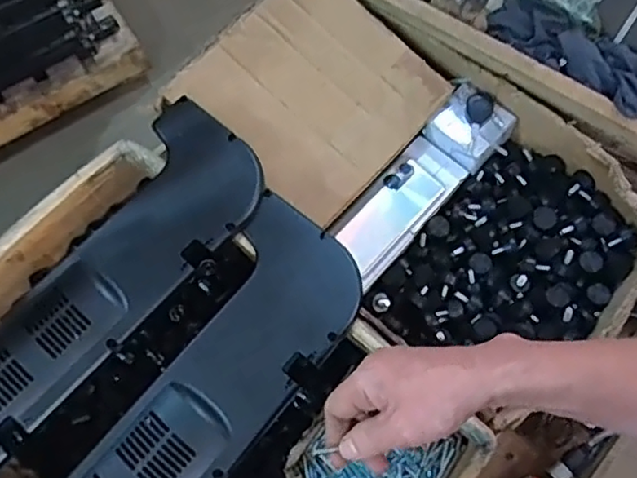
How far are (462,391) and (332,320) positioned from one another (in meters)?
0.193

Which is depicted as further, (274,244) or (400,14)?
(400,14)

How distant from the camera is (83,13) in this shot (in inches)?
59.79

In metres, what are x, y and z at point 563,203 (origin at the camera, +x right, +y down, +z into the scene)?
(0.302, -0.044, 0.753)

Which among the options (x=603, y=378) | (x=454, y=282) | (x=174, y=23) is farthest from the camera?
(x=174, y=23)

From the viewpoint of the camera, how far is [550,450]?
2.580 ft

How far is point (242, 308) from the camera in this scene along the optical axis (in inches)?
25.35

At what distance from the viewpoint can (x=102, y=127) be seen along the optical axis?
5.745 ft

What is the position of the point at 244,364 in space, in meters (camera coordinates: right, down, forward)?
(-0.072, 0.122, 0.619)

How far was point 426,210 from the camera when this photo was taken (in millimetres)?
786

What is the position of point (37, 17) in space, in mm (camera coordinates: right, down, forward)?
(-659, -522, 1532)

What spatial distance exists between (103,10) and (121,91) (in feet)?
0.696

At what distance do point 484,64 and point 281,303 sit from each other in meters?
0.395

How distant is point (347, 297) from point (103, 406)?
12.74 inches

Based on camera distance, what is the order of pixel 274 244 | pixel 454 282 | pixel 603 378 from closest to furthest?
pixel 603 378 → pixel 274 244 → pixel 454 282

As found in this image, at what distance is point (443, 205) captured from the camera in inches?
30.92

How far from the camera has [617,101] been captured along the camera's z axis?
0.692 metres

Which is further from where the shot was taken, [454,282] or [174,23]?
[174,23]

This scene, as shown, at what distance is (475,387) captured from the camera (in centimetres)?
45.3

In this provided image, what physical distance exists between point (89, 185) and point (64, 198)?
0.097 ft

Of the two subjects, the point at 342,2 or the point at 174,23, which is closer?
the point at 342,2

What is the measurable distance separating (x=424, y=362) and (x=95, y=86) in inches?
57.20

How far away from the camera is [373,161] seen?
0.762 m
